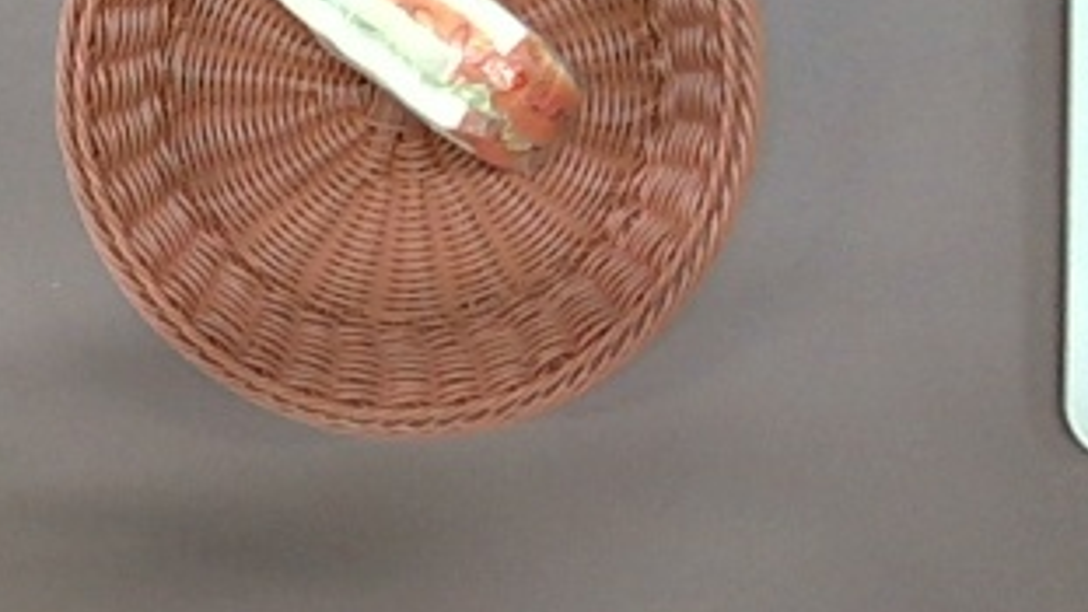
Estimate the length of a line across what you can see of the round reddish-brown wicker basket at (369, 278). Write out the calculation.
True size: about 28.7 cm
Opposite edges: (61, 75), (757, 75)
Size in pixels = 757 - 61 = 696 px
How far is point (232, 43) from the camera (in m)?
0.604
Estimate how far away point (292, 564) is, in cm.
68.7
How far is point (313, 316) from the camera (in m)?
0.629
